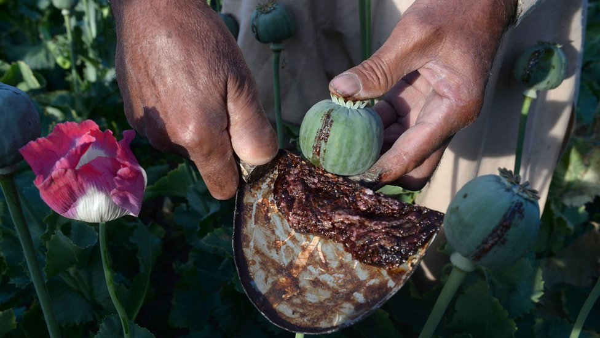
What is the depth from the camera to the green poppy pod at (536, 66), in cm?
40.7
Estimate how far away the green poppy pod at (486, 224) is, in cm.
25.6
